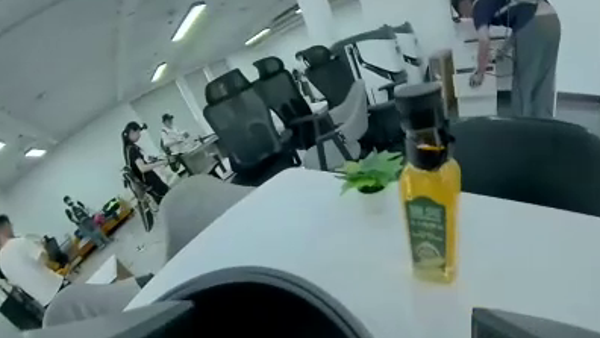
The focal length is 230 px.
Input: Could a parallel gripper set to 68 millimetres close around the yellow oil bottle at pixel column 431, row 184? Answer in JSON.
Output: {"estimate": true}
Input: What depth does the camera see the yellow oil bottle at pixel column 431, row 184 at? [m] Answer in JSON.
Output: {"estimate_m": 0.172}
